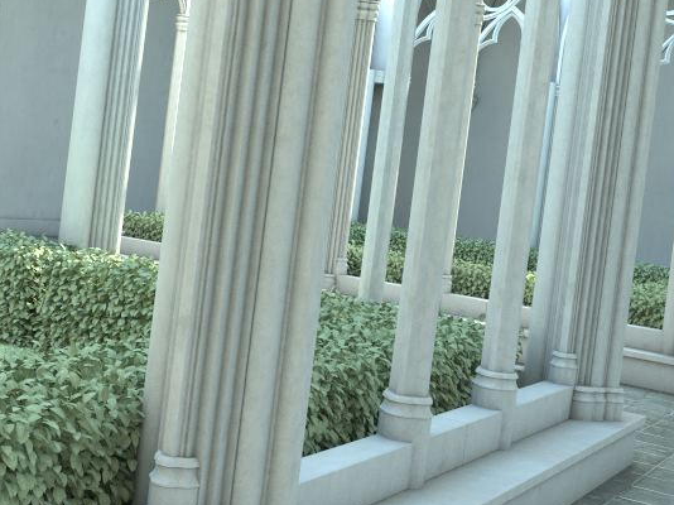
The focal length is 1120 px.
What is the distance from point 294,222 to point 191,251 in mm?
386

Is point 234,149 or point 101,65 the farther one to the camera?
point 101,65

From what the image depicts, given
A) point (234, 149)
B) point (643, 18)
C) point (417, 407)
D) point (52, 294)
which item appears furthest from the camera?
point (52, 294)

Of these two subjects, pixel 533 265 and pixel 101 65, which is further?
pixel 533 265

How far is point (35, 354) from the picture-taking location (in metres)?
9.12

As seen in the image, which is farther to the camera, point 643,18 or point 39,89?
point 39,89

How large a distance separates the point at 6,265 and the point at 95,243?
1.06m

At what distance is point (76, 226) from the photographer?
32.9ft

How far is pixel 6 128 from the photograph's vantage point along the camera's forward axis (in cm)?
2003

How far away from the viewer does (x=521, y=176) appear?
6.63 metres

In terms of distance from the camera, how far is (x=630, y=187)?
8021mm

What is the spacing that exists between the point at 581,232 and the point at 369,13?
690 cm

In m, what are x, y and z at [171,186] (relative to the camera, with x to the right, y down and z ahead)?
(-0.62, -0.25, 4.13)

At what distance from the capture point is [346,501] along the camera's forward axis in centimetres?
497

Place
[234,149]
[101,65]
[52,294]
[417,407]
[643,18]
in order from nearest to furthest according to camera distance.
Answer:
[234,149], [417,407], [643,18], [52,294], [101,65]

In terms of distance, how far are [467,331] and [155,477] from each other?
3.98 metres

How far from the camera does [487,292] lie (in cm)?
1393

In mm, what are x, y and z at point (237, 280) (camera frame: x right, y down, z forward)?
(-344, 98, 3871)

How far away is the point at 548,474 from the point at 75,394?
10.6 feet

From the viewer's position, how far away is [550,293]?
26.9ft

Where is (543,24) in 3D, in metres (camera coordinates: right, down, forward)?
(1.20, -1.33, 6.57)

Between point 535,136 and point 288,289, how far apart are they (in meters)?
3.08

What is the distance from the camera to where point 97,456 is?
13.4 ft
